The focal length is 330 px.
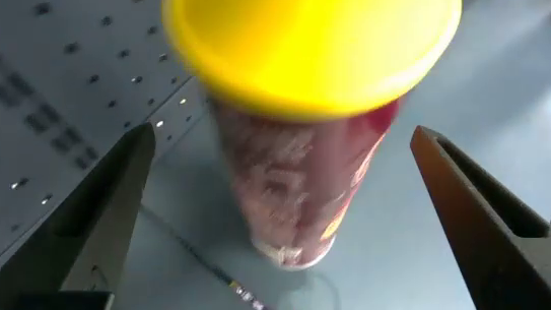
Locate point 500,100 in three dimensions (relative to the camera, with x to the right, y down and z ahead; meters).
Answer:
(0.208, -0.051, 0.319)

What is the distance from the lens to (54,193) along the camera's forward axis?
223mm

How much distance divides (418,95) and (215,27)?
0.29m

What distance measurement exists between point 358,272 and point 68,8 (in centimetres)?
24.7

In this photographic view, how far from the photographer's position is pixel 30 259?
0.07 metres

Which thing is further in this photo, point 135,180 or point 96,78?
point 96,78

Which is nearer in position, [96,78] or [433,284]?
[96,78]

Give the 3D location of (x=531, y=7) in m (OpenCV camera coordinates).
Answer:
(0.282, -0.163, 0.382)

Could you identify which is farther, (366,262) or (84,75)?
(366,262)

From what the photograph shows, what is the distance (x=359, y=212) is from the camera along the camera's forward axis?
268 mm

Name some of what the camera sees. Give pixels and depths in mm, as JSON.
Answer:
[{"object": "can", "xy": [302, 196], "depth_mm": 123}]

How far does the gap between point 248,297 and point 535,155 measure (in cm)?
26.1

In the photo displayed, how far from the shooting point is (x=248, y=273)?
0.25 m

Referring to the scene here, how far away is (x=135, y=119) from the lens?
0.25 meters

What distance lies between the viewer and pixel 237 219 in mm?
269

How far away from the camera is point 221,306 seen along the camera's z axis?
237 millimetres

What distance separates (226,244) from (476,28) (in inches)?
13.56

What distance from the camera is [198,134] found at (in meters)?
0.31
